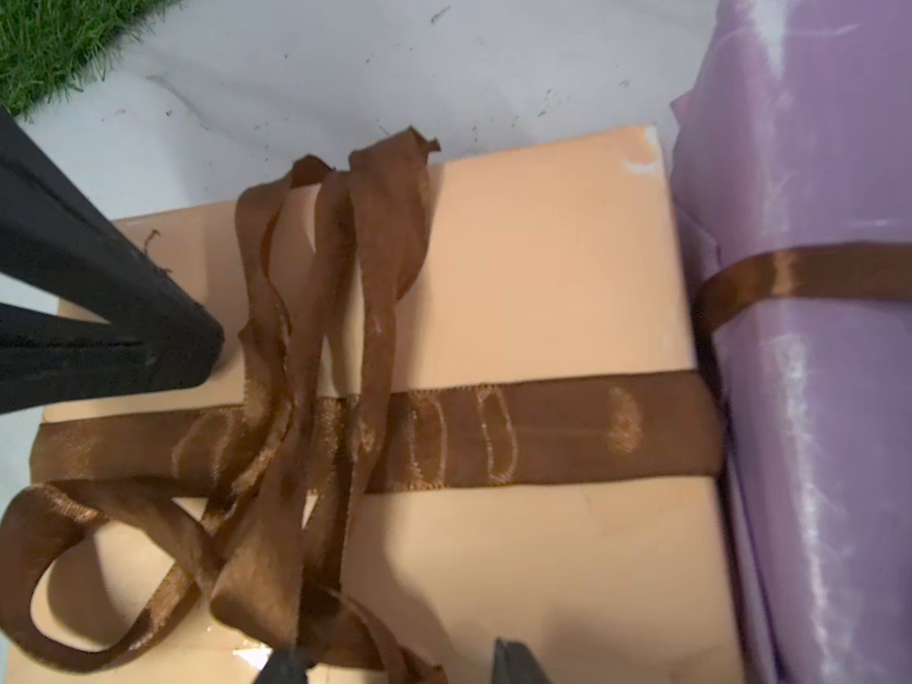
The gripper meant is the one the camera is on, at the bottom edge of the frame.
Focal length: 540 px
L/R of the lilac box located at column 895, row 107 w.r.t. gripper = right
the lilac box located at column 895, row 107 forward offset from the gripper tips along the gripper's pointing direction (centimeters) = 4.5
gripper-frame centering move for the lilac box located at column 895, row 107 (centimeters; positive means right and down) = (9.0, -8.4)
